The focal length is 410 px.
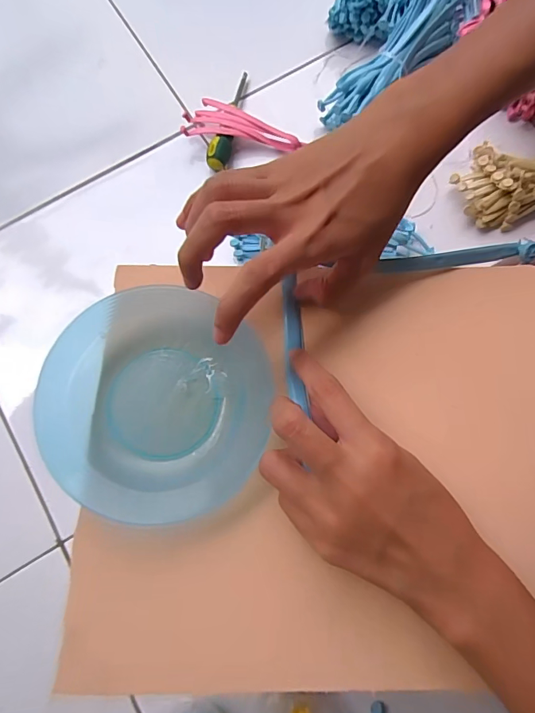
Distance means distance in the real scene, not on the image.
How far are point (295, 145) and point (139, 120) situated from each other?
3.064 feet

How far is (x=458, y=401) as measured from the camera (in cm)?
25.4

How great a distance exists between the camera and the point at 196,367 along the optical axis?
25.5 centimetres

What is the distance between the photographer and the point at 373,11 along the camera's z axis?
55.1cm

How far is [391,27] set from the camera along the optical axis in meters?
0.553

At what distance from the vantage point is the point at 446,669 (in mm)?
223

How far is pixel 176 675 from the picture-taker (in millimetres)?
221

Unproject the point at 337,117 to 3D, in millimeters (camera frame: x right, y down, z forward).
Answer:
(91, -309, 535)

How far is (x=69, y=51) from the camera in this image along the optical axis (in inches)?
39.02

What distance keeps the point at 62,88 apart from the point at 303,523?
1318mm

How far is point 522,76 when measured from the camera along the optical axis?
0.715 ft

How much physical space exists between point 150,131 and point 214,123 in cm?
86.9

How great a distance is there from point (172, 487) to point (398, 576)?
12.4 centimetres

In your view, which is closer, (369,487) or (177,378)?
(369,487)

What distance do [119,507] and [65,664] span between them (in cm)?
8.5

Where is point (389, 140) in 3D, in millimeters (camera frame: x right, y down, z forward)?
(62, -109, 209)

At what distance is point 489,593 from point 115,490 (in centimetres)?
19.1

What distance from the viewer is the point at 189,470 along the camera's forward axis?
23.6 centimetres

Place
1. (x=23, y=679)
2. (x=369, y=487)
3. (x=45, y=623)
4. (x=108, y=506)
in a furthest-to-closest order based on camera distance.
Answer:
(x=45, y=623) → (x=23, y=679) → (x=108, y=506) → (x=369, y=487)

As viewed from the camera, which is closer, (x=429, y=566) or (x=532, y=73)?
(x=429, y=566)

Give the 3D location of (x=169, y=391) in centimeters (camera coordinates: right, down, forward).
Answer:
(-6.0, 2.1, 25.1)

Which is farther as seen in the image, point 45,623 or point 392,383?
point 45,623

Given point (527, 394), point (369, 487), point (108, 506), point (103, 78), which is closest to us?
point (369, 487)
